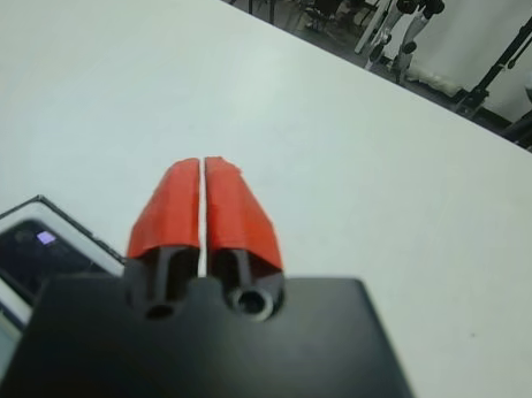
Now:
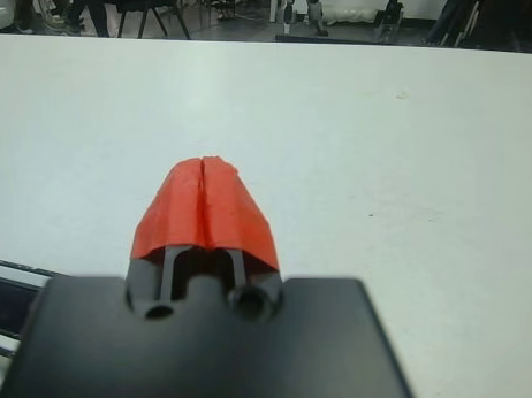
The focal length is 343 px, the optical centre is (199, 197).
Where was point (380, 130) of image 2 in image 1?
[487, 232]
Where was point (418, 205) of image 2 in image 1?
[519, 342]
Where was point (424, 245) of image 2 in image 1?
[520, 397]
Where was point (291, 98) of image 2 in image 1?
[397, 150]
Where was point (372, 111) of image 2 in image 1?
[480, 204]
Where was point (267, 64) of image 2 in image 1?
[375, 101]
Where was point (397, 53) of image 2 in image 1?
[509, 150]
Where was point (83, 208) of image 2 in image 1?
[152, 178]
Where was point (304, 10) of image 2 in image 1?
[392, 56]
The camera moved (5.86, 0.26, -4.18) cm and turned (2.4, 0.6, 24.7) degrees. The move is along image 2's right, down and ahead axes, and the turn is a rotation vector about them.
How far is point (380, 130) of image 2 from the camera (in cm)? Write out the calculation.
Match in image 1: (487, 232)
Lens distortion: small
With the camera's turn undone = (487, 232) rotated by (-2.4, -0.6, -24.7) degrees = (472, 124)
Disparity in x = 472 - 380 = 92 px
Pixels from centre = 472 - 199 = 273 px
Depth = (focal length · move right - pixels from centre · move ahead) / disparity = (343 · 5.86 - 273 · (-4.18)) / 92 = (2009.98 - (-1141.14)) / 92 = 3151.12 / 92 = 34.3 cm
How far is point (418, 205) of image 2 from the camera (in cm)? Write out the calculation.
Match in image 1: (519, 342)
Lens distortion: too large to triangulate
Depth ≈ 25.1 cm
